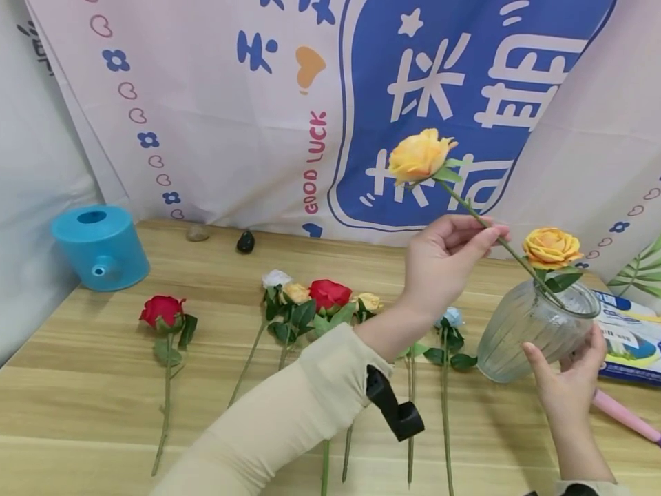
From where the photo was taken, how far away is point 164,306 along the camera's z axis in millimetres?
472

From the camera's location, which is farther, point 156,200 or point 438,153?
point 156,200

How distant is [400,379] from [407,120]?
0.452 m

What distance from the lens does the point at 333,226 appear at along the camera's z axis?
0.696 meters

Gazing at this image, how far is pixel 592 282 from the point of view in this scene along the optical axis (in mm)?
719

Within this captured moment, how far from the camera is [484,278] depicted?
2.241 feet

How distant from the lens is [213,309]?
0.542 meters

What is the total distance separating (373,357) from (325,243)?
44.6 cm

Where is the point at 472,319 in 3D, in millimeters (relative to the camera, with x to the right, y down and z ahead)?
(253, 142, 574)

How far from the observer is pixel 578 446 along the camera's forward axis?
1.083 feet

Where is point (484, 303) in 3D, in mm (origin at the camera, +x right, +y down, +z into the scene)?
(287, 116, 601)

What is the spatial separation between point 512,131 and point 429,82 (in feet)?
0.509

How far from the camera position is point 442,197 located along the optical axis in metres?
0.610

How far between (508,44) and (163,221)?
0.702 metres

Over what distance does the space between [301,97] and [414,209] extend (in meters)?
0.315

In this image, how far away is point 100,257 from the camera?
0.493 metres

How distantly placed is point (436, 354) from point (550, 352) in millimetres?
162

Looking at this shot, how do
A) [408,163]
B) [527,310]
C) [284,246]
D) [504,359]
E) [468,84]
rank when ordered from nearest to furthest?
[408,163] → [527,310] → [504,359] → [468,84] → [284,246]

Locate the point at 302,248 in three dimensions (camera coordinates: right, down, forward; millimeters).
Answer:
(-57, 1, 680)

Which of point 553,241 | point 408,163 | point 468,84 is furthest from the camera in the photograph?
point 468,84

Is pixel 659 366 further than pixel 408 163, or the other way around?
pixel 659 366

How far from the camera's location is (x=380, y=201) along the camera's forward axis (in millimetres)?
659
